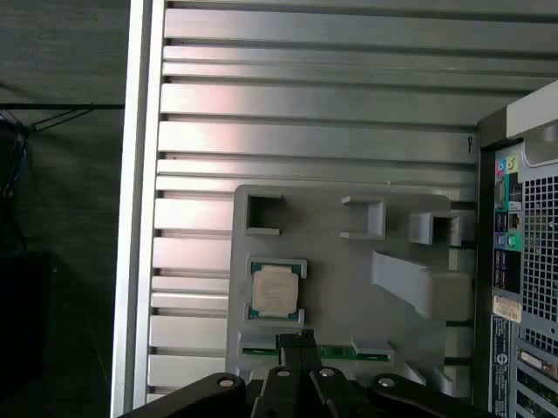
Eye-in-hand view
what depth is the surface at column 90, row 388 at
Report lengths in cm.
Answer: 118.3 centimeters
Compute the depth of the surface at column 215, row 313 in camera coordinates. Report lengths in cm.
Answer: 35.0 centimeters
Which is closest to the camera between the surface at column 551, row 266 and the surface at column 511, row 97?
Answer: the surface at column 551, row 266
